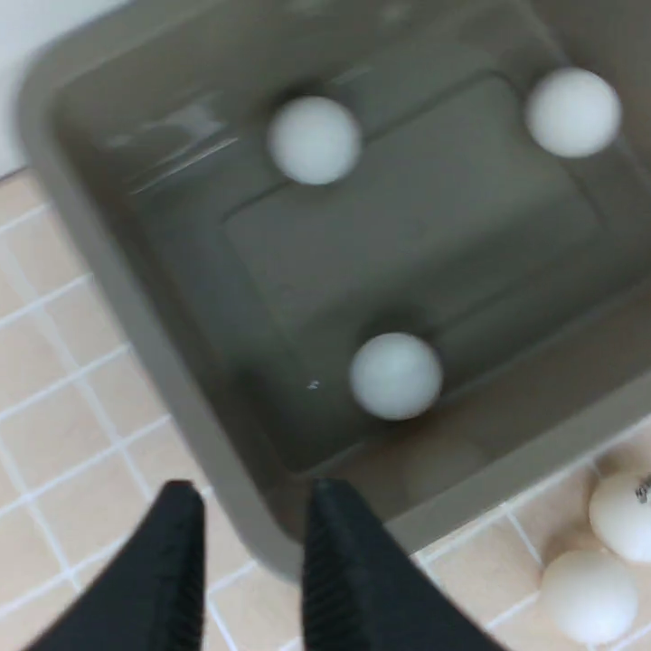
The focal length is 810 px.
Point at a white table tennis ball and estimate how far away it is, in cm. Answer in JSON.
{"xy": [573, 102], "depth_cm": 39.4}
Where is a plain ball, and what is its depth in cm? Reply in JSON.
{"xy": [637, 514], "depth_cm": 36.0}
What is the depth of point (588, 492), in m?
0.393
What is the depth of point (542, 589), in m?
0.380
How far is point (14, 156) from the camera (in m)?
0.390
